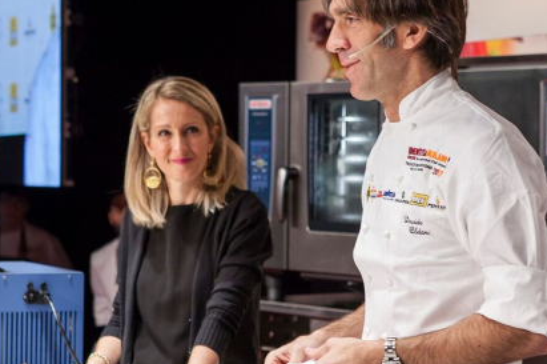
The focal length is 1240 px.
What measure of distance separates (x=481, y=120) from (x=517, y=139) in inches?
2.5

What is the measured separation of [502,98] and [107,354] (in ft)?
4.27

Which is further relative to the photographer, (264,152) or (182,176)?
(264,152)

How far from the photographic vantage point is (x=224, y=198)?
286 centimetres

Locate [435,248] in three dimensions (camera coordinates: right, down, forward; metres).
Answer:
(0.25, 0.10, 1.94)

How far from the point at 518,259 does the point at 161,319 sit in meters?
1.18

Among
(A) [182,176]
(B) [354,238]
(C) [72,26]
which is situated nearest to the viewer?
(A) [182,176]

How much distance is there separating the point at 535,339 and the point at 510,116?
162 cm

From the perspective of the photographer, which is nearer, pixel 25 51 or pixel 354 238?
pixel 354 238

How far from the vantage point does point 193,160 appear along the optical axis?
2838 millimetres

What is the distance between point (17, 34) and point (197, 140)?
96.1 inches

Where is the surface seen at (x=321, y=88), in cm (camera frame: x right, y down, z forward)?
(15, -30, 398)

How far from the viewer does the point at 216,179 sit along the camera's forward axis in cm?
288

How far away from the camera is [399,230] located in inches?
78.3

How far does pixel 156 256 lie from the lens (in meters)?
2.85

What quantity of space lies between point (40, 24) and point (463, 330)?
3336mm

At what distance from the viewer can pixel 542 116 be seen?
129 inches

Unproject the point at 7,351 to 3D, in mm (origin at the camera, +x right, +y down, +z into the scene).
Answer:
(-610, 387, 2841)

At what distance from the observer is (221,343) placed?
2.62m

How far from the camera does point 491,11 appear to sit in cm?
336

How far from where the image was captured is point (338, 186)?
155 inches

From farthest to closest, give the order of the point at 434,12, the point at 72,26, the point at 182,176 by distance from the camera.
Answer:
the point at 72,26 → the point at 182,176 → the point at 434,12
